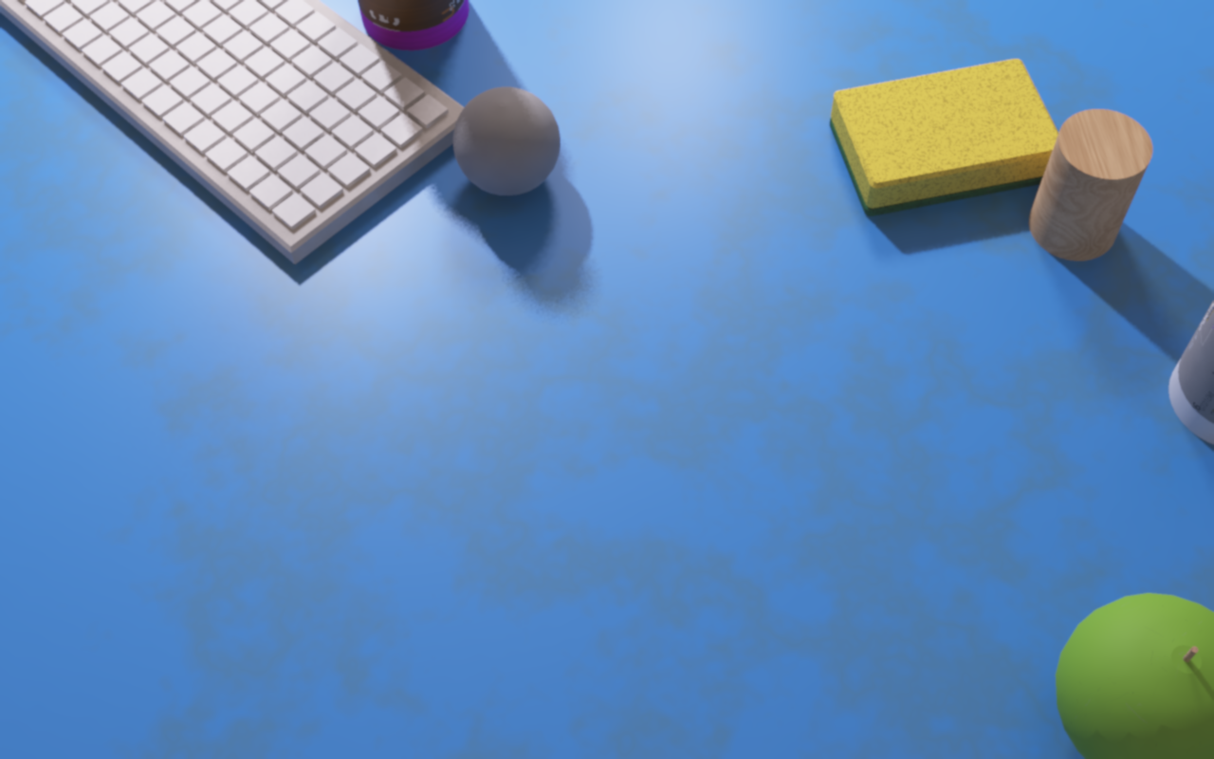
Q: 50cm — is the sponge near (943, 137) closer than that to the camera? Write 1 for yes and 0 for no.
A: 0
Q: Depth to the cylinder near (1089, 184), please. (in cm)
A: 70.4
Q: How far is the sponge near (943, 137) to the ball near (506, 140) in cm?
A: 22.9
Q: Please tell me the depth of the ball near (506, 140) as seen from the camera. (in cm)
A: 73.9
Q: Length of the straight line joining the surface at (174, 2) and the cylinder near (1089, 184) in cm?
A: 52.1
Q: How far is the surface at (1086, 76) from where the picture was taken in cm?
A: 82.1
